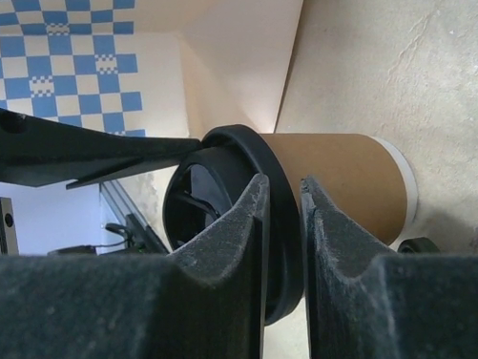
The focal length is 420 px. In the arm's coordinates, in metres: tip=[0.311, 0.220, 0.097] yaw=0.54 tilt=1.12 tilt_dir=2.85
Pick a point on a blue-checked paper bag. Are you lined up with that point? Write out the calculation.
Blue-checked paper bag: pixel (99, 16)
Where the gripper would land if lowered vertically: (438, 153)
Offset right in the image ~ -0.140 m
Offset up in the image ~ 0.070 m
Image right, in the arm's axes = (cos(yaw), sin(yaw)) = (cos(0.54), sin(0.54)) = (0.858, 0.514)
Image up, in the arm's axes = (-sin(yaw), cos(yaw)) = (-0.514, 0.858)
Move = offset right * image right + offset up * image up = -0.140 * (0.858, 0.514) + 0.070 * (-0.514, 0.858) = (-0.156, -0.012) m
New position = tip + move = (0.311, 0.220) + (-0.156, -0.012) = (0.155, 0.208) m
Length of the move = sqrt((-0.156)**2 + (-0.012)**2) = 0.156 m
Lined up (within 0.02 m)? 0.156 >= 0.02, so no
